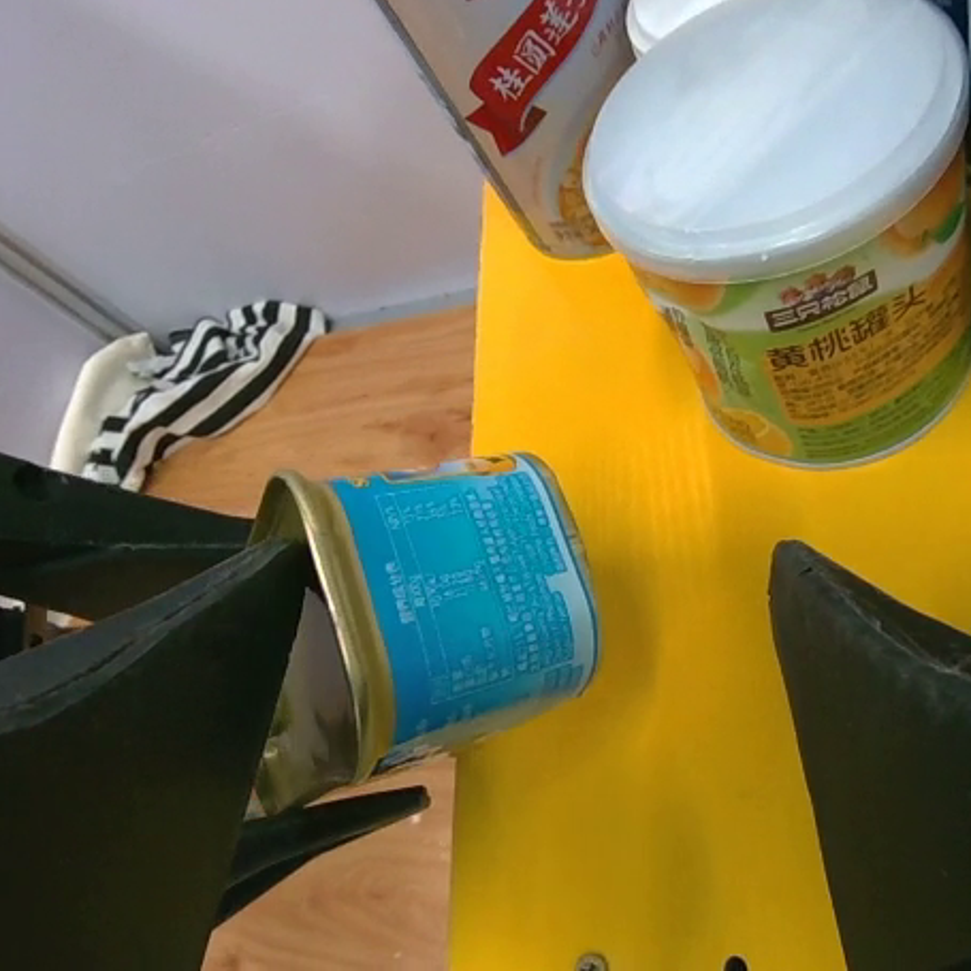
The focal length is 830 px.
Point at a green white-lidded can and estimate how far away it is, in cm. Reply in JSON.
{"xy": [777, 161], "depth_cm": 15.0}
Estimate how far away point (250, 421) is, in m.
0.898
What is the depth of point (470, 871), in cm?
20.0
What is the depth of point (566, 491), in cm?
24.2
